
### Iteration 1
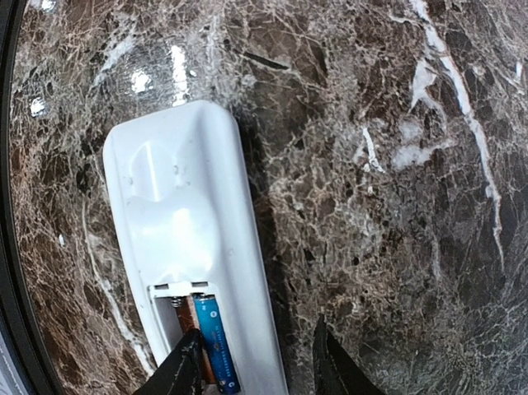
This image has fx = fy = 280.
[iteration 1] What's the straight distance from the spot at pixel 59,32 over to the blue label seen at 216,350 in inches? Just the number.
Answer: 6.5
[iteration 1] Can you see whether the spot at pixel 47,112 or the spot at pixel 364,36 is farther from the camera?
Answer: spot at pixel 47,112

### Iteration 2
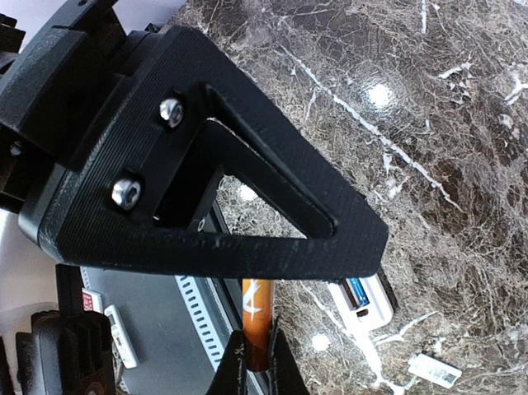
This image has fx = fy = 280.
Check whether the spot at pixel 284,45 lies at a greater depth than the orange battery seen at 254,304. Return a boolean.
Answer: true

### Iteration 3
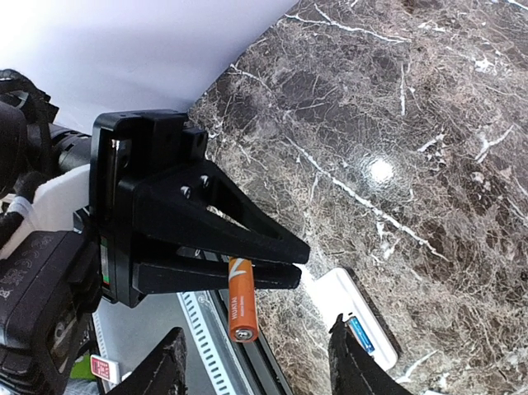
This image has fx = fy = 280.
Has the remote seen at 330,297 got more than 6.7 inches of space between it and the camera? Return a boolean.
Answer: true
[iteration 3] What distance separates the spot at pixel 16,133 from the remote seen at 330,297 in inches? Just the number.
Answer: 12.4

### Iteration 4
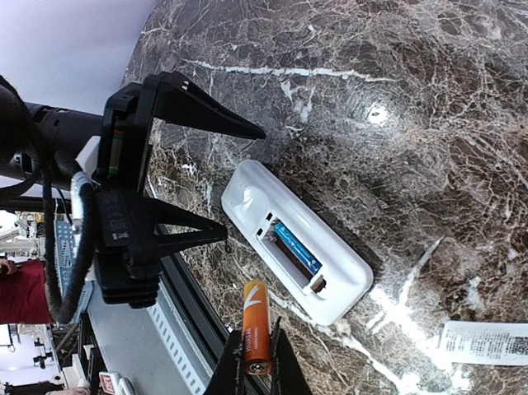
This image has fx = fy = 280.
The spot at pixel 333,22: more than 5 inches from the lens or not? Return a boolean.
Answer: true
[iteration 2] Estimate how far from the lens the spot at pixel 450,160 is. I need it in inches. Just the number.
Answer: 8.5

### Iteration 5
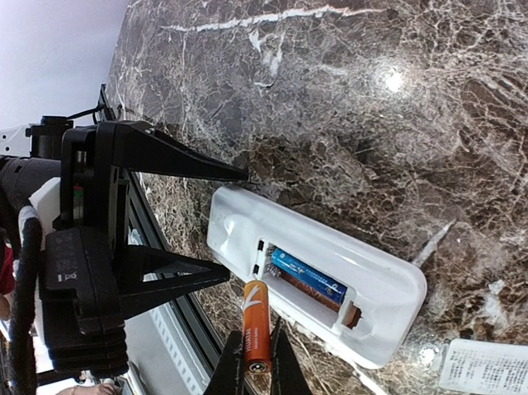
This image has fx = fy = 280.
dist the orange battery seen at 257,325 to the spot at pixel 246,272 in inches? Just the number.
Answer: 2.2
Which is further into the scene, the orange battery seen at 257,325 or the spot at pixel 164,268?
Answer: spot at pixel 164,268
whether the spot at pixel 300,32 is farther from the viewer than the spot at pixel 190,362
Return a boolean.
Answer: false

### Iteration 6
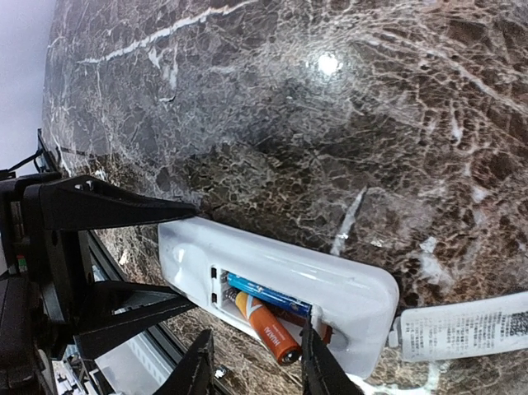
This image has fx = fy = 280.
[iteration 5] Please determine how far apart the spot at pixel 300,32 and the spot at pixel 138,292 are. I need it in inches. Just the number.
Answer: 6.7
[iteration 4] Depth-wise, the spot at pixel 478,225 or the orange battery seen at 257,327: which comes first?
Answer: orange battery seen at 257,327
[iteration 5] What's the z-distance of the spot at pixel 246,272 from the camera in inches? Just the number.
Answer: 5.8
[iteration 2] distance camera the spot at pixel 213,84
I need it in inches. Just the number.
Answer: 2.5
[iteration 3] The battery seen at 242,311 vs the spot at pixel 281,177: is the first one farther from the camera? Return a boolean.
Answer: false
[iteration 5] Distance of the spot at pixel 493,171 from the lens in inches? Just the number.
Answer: 2.9
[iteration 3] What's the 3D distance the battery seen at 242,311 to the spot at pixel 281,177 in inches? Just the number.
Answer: 12.5
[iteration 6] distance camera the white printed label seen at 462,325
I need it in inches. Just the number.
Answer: 2.9
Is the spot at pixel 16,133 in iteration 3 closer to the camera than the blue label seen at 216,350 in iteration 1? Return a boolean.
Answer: false
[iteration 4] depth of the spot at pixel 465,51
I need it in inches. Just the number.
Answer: 4.6
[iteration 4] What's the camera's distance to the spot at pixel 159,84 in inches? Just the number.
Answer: 5.3
